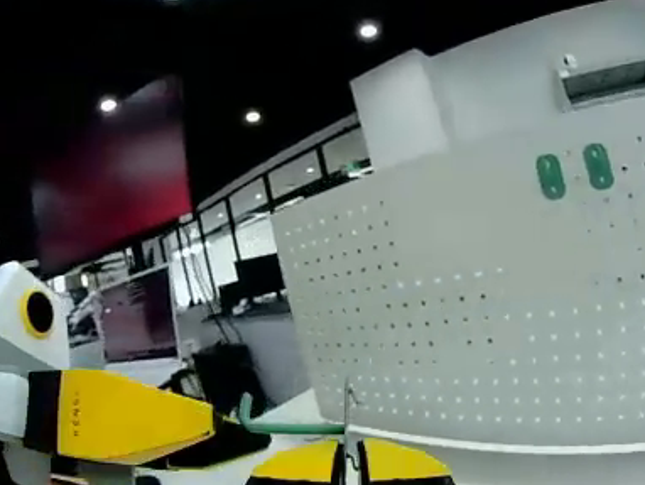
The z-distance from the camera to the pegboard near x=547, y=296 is 30.8 centimetres.
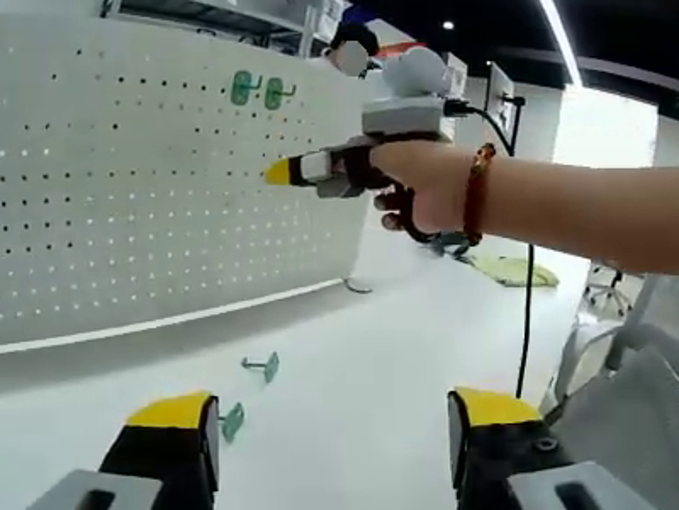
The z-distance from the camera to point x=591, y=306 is 282.6 centimetres.
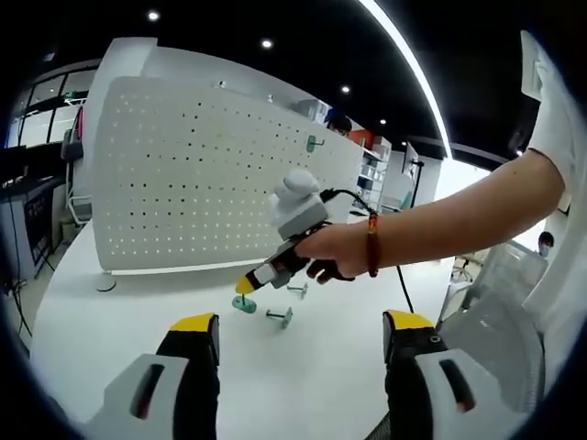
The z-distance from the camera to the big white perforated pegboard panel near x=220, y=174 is 34.6 centimetres.
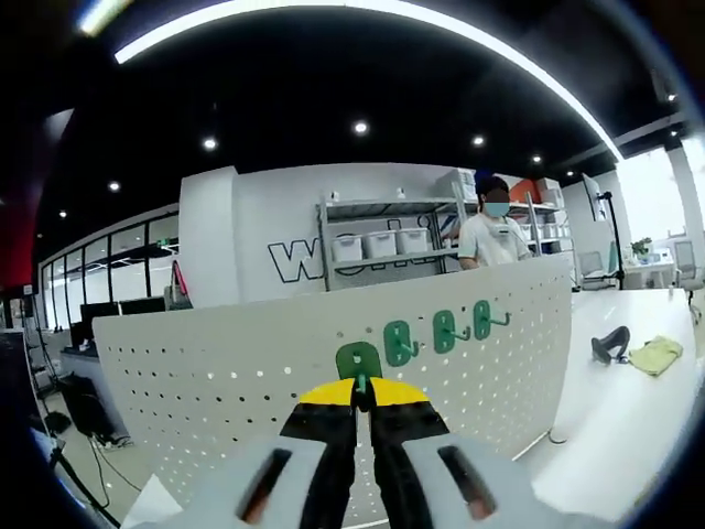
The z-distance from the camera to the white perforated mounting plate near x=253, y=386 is 17.8 centimetres.
